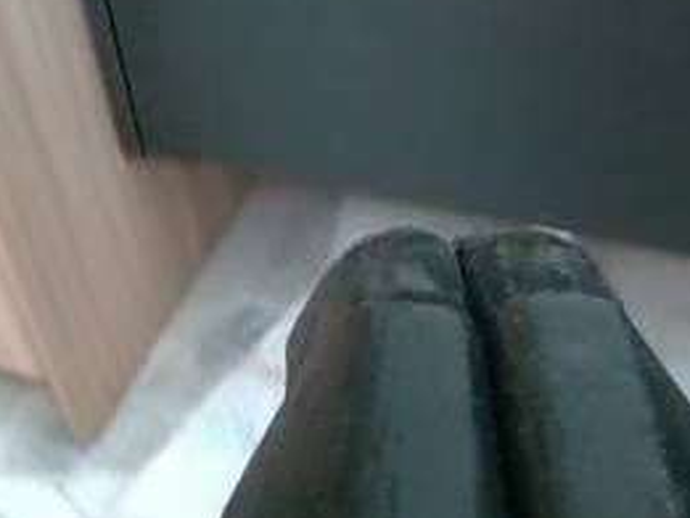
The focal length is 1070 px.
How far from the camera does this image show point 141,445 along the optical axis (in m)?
0.949

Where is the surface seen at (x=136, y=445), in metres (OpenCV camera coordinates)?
(-0.183, 0.165, 0.949)

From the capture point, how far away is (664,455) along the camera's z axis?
2.45 inches

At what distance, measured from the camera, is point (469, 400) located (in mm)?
66

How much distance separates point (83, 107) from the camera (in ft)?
2.748

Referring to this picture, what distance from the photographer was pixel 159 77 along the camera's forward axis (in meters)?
0.837

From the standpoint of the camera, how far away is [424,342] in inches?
2.74

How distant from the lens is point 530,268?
3.18 inches

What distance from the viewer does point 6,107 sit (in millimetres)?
754

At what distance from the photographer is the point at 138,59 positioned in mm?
831
